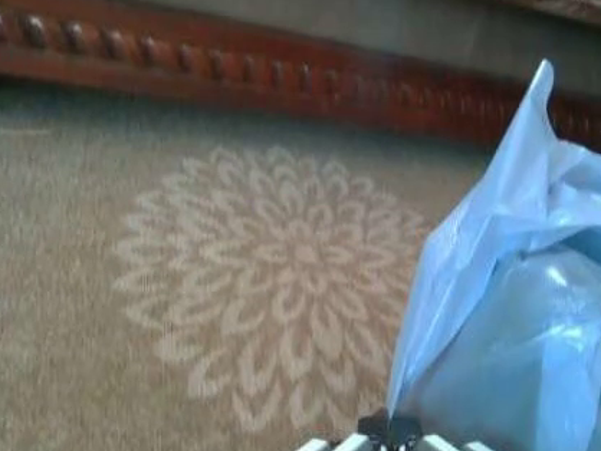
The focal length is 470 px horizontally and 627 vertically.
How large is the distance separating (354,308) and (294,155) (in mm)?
282

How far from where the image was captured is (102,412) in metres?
0.413

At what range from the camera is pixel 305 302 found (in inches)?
21.64

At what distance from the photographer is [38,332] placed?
1.512 ft

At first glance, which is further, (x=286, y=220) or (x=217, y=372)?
(x=286, y=220)

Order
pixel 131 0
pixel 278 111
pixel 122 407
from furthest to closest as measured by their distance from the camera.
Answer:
pixel 278 111 → pixel 131 0 → pixel 122 407

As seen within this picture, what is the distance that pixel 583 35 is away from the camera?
743 mm

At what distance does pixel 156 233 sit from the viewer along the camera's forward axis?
1.916 feet

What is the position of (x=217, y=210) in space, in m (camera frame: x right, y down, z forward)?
(-0.105, -0.014, 0.636)

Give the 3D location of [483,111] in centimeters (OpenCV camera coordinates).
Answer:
(30.7, -14.4, 75.8)

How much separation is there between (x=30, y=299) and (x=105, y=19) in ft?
0.855

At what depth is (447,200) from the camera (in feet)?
2.585

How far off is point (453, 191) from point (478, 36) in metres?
0.202

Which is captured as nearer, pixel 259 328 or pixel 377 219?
pixel 259 328

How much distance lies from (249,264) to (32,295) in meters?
0.217

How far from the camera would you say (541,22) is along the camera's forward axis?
721mm

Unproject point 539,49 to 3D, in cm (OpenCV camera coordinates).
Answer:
(39.9, -22.1, 74.8)

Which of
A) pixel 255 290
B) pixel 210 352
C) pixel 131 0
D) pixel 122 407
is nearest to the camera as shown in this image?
pixel 122 407

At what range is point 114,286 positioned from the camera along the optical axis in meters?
0.516

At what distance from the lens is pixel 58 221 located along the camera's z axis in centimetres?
56.8

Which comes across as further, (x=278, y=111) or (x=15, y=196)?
(x=278, y=111)

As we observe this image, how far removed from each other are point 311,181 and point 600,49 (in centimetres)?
53.3

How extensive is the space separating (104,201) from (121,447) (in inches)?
10.95
